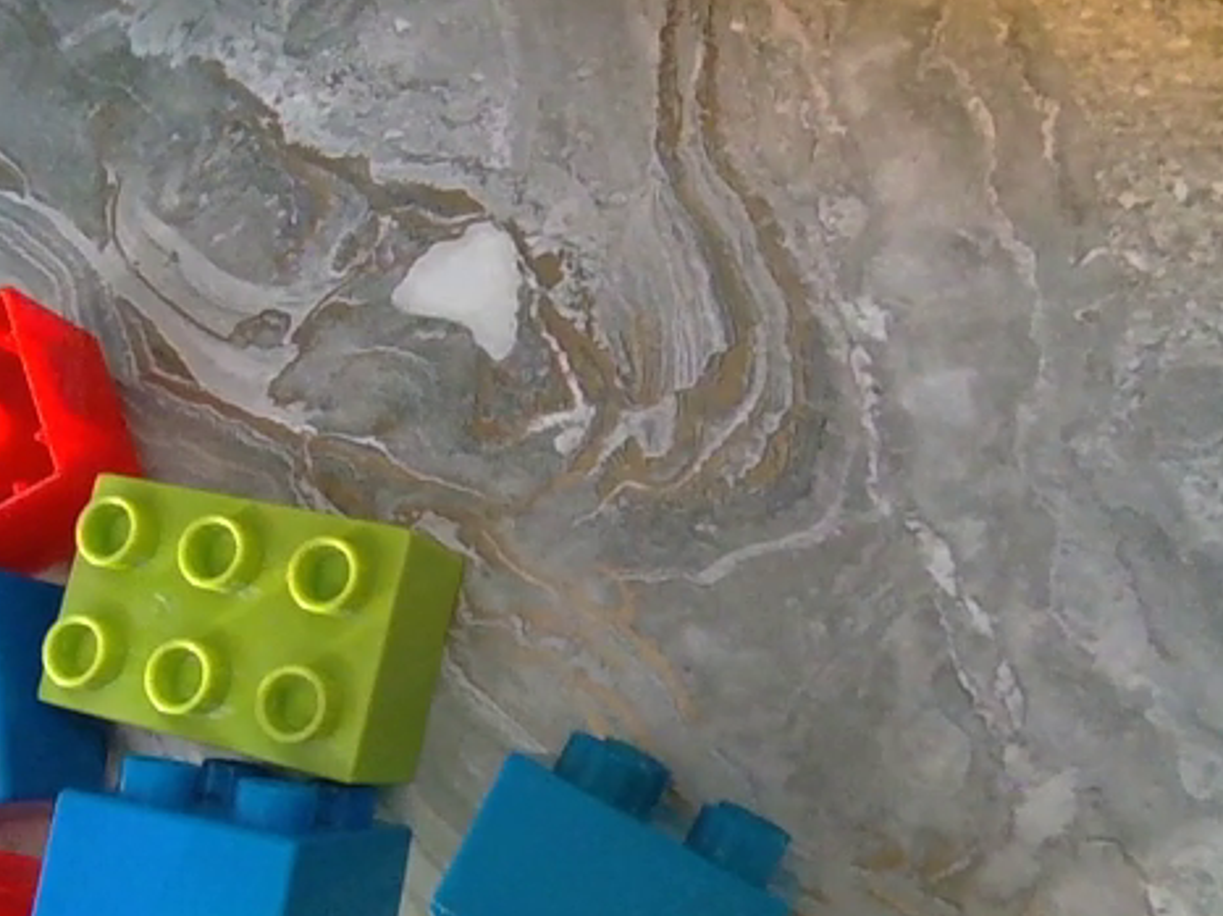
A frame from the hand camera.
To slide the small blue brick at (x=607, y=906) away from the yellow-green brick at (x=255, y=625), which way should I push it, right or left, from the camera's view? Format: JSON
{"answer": "right"}
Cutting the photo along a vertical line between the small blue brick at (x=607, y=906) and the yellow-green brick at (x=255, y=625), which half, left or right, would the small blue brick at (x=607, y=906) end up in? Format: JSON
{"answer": "right"}
